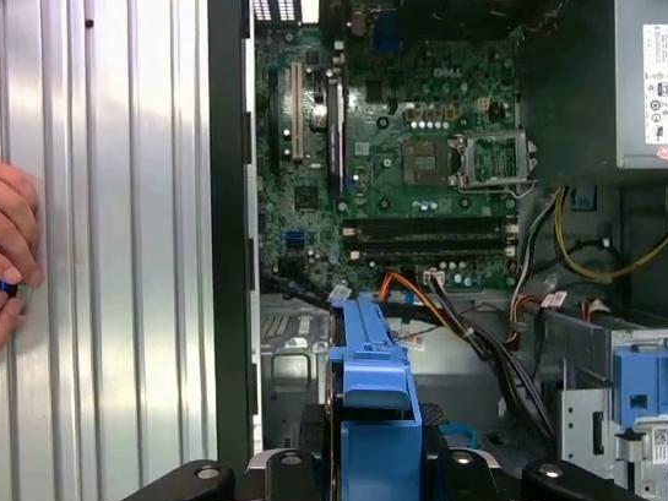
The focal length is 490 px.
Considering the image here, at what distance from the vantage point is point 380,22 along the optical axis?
420 millimetres

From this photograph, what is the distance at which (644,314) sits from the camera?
39.8 cm

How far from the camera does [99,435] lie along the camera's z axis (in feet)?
1.541

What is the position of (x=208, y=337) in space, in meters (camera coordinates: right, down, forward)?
(-0.119, 0.083, 0.466)

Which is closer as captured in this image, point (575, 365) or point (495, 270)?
point (575, 365)

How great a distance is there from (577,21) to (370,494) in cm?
36.7

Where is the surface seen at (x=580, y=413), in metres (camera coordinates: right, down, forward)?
(0.159, 0.105, 0.313)

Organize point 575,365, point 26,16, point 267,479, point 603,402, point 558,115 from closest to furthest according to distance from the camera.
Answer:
point 267,479, point 603,402, point 575,365, point 558,115, point 26,16

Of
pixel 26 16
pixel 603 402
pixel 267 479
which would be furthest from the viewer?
pixel 26 16

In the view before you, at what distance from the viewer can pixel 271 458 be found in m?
0.111

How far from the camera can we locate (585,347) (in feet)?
1.134

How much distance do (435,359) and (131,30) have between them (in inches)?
16.97

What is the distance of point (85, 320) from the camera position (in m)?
0.462

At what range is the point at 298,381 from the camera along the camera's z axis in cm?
46.5

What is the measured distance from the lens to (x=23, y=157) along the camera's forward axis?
0.455m

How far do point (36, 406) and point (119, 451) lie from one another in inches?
3.54

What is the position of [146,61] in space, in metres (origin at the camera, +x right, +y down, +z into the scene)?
(-0.179, -0.180, 0.458)

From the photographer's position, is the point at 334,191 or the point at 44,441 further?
the point at 44,441

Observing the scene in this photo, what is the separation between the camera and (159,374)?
0.467m

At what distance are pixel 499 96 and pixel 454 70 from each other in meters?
0.049

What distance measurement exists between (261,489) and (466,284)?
1.199ft

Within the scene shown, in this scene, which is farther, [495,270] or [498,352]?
[495,270]

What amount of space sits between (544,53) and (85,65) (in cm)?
41.8
